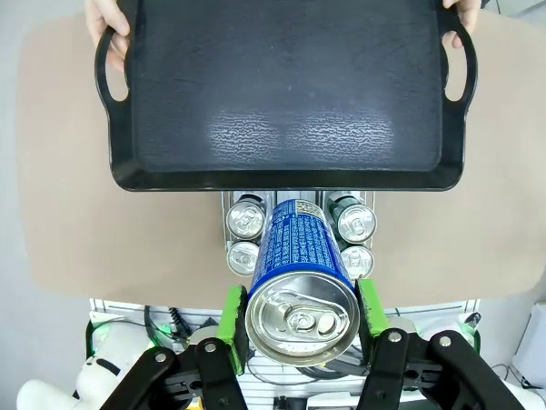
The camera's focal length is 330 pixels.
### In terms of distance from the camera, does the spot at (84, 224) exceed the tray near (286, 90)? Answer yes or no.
yes

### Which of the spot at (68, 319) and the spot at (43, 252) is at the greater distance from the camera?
the spot at (68, 319)

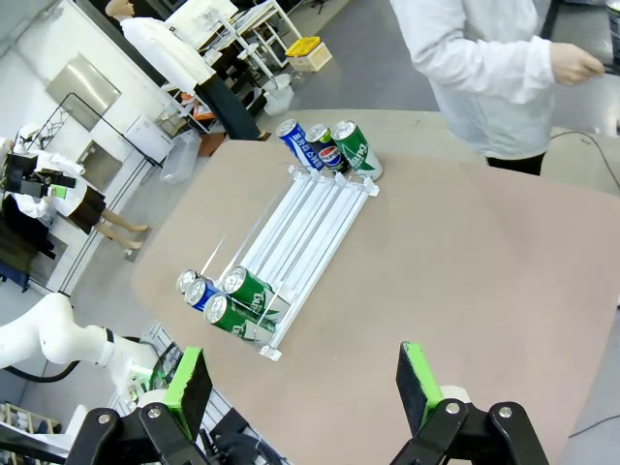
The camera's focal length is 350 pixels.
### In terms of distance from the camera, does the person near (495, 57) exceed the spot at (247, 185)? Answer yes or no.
no

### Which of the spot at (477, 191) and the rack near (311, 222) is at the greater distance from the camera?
the rack near (311, 222)

